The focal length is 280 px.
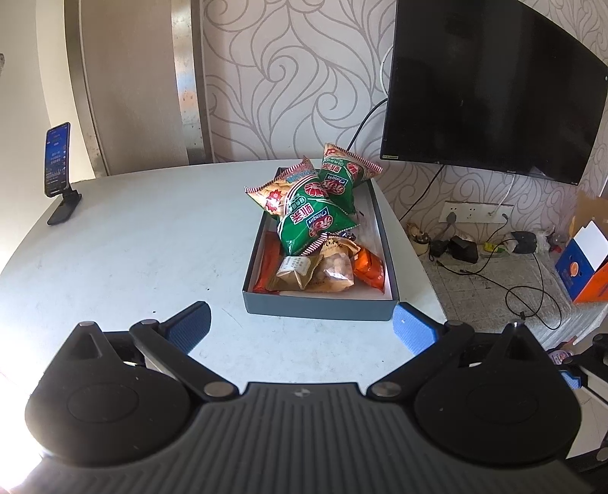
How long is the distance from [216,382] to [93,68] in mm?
825

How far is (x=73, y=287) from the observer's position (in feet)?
1.081

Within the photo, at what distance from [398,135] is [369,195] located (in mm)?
266

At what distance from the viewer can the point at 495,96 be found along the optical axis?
1.814ft

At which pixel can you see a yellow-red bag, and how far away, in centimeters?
[271,198], 37.8 centimeters

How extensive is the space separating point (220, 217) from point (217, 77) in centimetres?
39.7

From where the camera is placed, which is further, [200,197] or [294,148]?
[294,148]

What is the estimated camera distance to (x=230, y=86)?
24.50 inches

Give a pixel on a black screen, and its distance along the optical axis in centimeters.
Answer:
(490, 87), 53.8 centimeters

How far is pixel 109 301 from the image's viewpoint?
31.9 cm

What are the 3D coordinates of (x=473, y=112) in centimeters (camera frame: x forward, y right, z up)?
(59.0, 44.4, 32.8)

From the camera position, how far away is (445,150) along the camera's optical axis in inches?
26.32

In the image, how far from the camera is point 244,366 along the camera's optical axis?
26.9cm

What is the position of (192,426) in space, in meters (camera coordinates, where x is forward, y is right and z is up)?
(0.046, -0.023, -0.039)

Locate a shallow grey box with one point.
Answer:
[320, 306]

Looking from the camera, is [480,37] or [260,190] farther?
[480,37]

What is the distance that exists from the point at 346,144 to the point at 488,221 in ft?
2.140

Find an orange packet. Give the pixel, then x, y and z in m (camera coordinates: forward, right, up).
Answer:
[370,270], at (0.338, 0.082, -0.039)

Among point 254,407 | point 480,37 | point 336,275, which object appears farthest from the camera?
point 480,37

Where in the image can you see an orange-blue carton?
(585,266)

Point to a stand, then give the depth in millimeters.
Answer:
(64, 209), 481 millimeters

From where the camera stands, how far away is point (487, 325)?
2.303 feet

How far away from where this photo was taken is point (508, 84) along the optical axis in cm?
52.4
